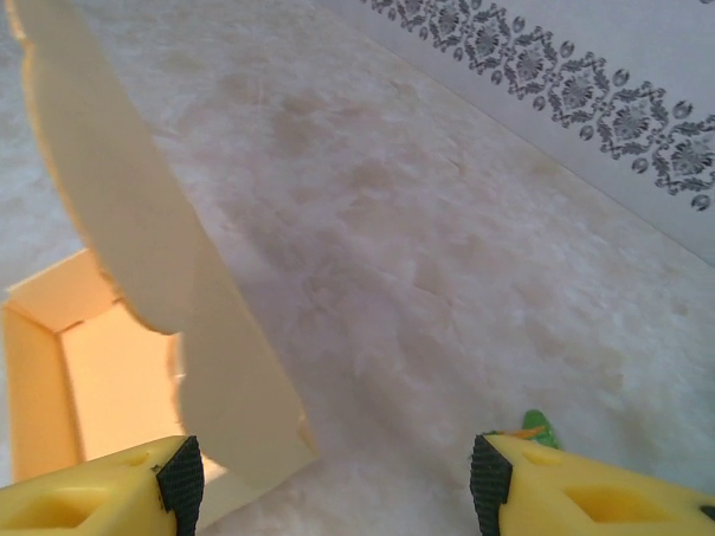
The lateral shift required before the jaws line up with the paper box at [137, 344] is one hundred ten millimetres to the left.
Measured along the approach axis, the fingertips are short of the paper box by one hundred forty-eight millimetres.
